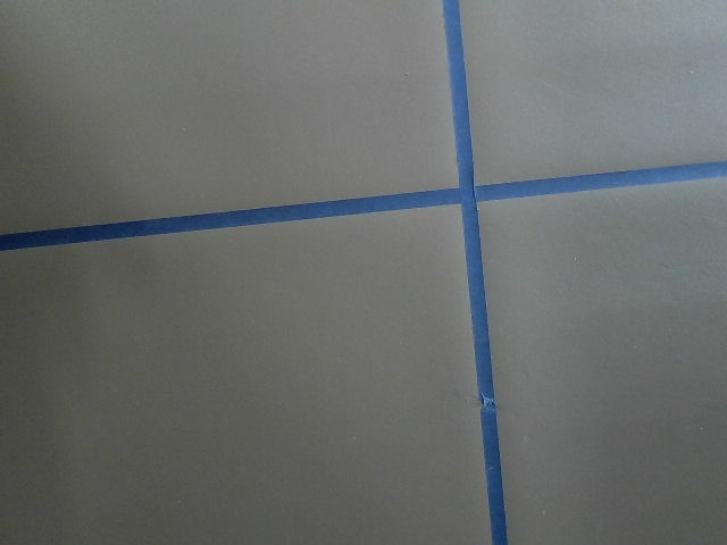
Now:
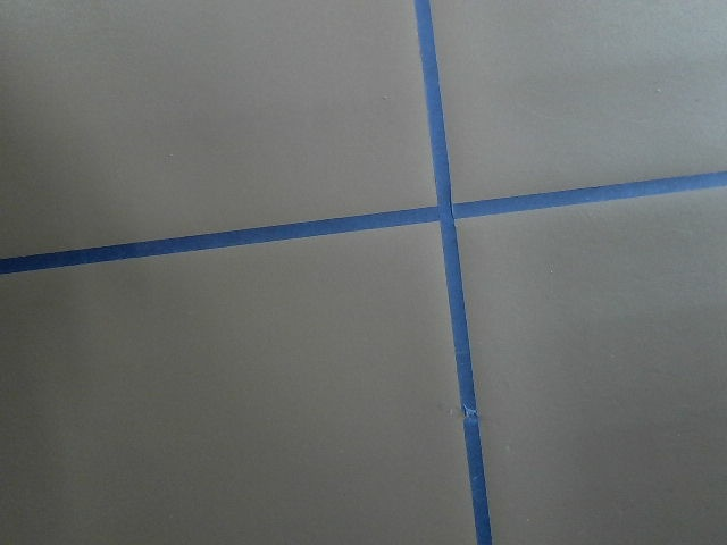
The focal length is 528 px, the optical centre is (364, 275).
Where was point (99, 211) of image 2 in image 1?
[108, 187]
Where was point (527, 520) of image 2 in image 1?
[543, 512]
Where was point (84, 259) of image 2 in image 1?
[92, 236]
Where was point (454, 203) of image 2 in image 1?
[477, 185]
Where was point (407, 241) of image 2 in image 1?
[427, 223]
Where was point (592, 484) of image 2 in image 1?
[610, 476]
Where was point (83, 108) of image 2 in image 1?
[93, 78]
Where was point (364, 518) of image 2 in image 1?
[376, 507]
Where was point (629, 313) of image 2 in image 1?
[654, 303]
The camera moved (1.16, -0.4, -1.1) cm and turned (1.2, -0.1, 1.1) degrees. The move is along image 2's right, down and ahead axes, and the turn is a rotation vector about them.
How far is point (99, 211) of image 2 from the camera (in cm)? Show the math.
Match in image 1: (108, 187)
Lens distortion: small
With the camera's turn undone = (108, 187) rotated by (-1.2, 0.1, -1.1) degrees = (108, 203)
Disparity in x = 108 - 99 = 9 px, too small to triangulate
Depth ≈ 34.4 cm
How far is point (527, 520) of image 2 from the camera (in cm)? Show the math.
Match in image 1: (543, 512)
Lens distortion: small
With the camera's turn undone = (543, 512) rotated by (-1.2, 0.1, -1.1) degrees = (550, 522)
Disparity in x = 550 - 527 = 23 px
Pixels from centre = 550 - 364 = 186 px
Depth = (focal length * move right - pixels from centre * move ahead) / disparity = (528 * 1.16 - 186 * (-1.1)) / 23 = (612.48 - (-204.6)) / 23 = 817.08 / 23 = 35.5 cm
